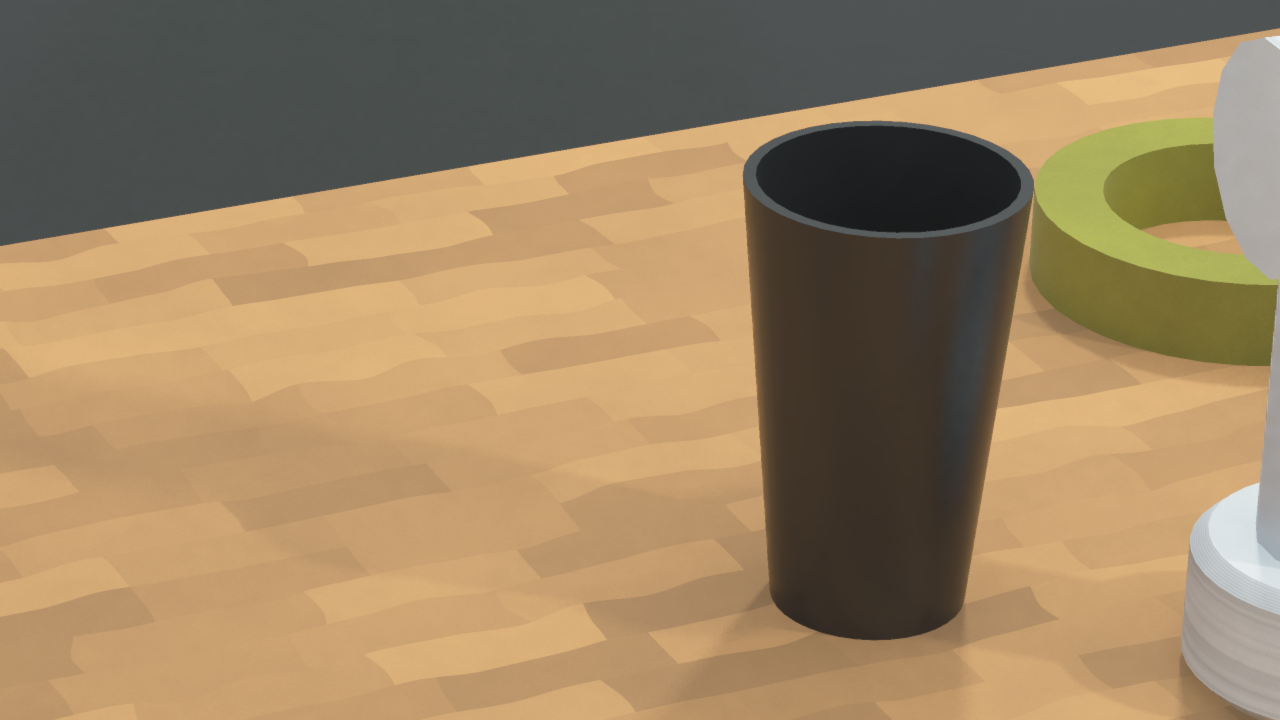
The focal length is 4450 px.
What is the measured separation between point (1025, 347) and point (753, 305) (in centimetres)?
18.2

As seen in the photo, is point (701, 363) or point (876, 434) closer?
point (876, 434)

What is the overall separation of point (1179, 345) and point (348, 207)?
0.802ft

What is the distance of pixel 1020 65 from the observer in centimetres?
330.5

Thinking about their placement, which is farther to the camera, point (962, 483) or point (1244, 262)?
point (1244, 262)

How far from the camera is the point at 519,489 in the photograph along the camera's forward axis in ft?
3.676

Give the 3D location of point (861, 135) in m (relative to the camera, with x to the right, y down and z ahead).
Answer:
(0.053, -0.053, 1.057)

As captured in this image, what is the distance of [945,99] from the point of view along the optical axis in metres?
1.355

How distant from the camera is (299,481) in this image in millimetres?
1122

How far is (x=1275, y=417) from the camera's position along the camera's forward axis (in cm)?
101.3

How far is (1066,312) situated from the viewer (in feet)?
3.997

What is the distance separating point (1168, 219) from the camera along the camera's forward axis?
50.21 inches

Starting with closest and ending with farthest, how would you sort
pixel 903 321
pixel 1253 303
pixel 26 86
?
pixel 903 321 < pixel 1253 303 < pixel 26 86

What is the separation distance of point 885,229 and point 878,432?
0.205 feet

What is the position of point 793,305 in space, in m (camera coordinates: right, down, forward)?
(0.035, -0.012, 1.018)

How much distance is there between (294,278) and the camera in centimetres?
123.0

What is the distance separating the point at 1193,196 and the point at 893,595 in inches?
10.48

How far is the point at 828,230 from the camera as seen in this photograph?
100.2cm

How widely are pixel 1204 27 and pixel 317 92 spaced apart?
68.2cm

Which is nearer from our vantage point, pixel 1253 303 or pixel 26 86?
pixel 1253 303

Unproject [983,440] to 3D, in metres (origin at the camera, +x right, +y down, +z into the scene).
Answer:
(0.080, 0.019, 1.043)

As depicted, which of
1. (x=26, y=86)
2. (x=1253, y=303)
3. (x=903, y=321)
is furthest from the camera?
(x=26, y=86)

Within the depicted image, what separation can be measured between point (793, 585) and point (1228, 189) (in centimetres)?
14.4
